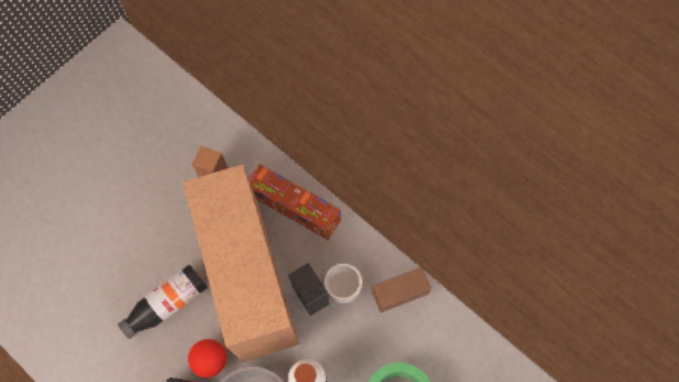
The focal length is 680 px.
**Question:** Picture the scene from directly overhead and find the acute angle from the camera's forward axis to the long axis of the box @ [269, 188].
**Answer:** 56 degrees

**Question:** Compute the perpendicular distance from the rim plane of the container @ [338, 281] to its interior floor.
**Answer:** 1.1 in

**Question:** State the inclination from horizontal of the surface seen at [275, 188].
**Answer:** 1 degree

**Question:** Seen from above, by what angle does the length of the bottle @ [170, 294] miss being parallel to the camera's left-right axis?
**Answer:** 39 degrees

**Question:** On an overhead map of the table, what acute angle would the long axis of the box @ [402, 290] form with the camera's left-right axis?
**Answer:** 21 degrees

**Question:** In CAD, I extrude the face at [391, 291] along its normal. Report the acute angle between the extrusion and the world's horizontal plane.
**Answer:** 89 degrees

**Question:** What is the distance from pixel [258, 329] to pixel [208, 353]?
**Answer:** 5.1 in

